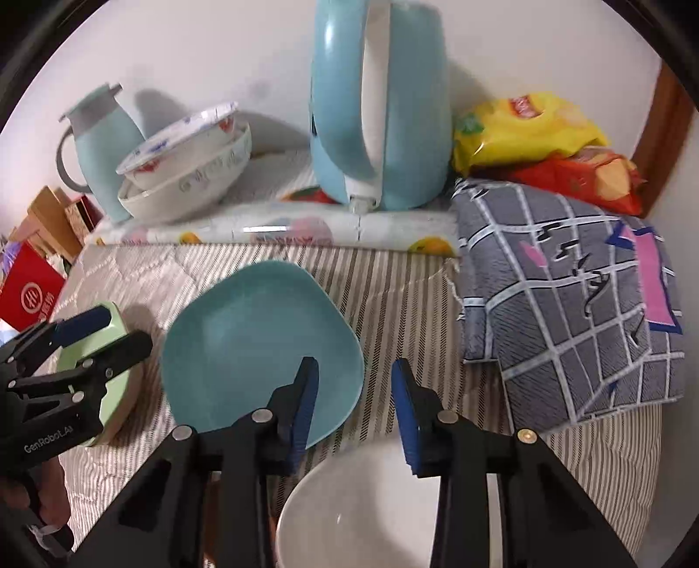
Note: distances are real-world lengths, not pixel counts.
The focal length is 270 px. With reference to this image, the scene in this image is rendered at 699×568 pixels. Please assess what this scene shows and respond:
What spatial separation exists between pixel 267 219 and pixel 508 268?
0.202m

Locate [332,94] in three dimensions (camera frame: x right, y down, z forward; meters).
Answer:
(-0.012, -0.113, 0.117)

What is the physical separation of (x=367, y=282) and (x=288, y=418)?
15.6cm

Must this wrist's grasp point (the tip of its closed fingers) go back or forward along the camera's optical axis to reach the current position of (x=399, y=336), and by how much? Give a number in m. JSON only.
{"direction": "forward", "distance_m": 0.066}

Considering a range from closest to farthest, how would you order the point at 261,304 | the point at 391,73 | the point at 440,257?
the point at 391,73, the point at 261,304, the point at 440,257

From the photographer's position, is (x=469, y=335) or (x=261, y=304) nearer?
(x=469, y=335)

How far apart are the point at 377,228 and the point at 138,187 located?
0.276 m

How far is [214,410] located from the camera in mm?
168

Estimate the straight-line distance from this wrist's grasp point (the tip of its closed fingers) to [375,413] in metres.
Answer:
0.058

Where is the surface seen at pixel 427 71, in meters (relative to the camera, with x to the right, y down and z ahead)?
(0.056, -0.176, 0.148)

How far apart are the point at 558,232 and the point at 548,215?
0.015 m

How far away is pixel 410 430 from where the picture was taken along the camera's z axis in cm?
7.9

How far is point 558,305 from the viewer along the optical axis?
142 millimetres

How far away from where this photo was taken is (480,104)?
23.7cm

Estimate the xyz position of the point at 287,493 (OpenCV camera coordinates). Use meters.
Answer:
(-0.045, 0.132, 0.142)

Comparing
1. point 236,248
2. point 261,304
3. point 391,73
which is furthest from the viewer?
point 236,248

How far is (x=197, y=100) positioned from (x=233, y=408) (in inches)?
17.00

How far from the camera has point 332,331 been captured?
0.182 meters

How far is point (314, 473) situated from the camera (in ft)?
0.328

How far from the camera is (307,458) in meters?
0.155

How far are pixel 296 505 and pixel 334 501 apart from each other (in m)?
0.021

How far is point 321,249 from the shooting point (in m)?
0.242

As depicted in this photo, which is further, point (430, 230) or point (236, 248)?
point (236, 248)

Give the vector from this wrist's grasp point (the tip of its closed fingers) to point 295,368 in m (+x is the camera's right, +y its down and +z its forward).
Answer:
(-0.044, 0.014, 0.055)

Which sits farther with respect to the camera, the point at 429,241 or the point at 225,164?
the point at 225,164

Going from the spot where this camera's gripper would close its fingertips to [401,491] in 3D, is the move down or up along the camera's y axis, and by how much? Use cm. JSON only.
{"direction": "down", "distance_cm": 6.9}

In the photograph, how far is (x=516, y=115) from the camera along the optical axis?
198mm
